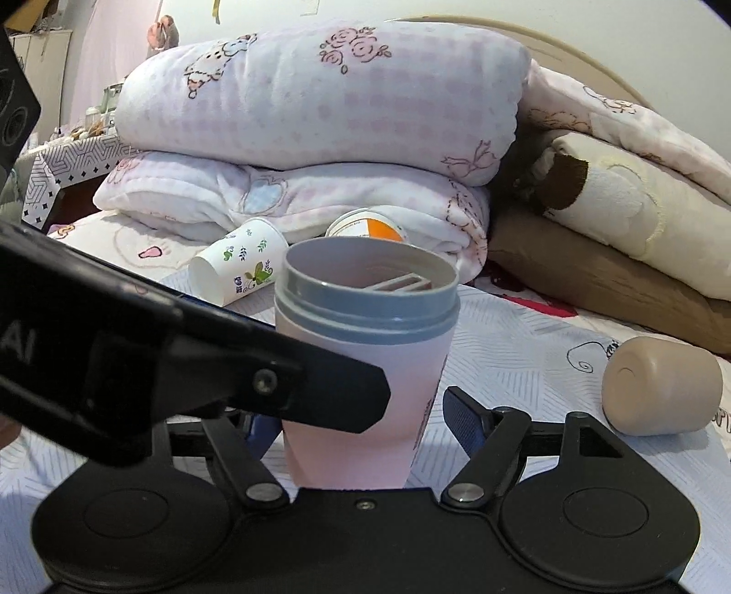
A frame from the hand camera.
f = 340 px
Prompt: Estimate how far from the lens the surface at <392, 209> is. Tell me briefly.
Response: I'd say 34.5 centimetres.

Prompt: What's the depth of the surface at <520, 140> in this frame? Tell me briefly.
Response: I'd say 45.8 centimetres.

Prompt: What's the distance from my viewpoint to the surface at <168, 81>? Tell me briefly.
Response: The camera is 34.2 centimetres from the surface at <168, 81>.

